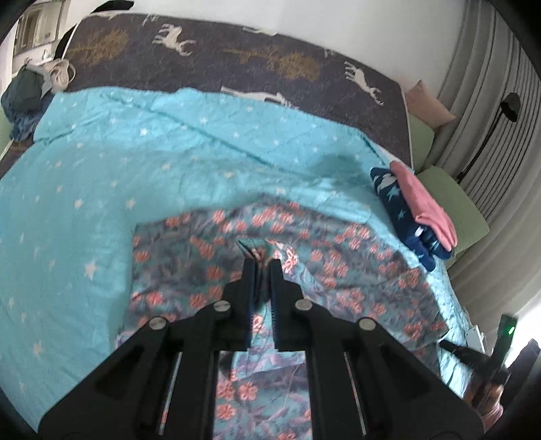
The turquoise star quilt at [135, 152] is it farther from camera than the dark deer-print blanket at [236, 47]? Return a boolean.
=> False
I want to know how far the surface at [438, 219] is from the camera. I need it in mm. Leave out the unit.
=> 343
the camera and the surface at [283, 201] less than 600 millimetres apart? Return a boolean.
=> True
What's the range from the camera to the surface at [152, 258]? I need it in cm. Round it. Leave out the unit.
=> 21
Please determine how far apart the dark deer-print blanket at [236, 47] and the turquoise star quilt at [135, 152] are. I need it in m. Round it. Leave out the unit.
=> 0.72
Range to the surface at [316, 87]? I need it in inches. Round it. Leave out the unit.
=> 31
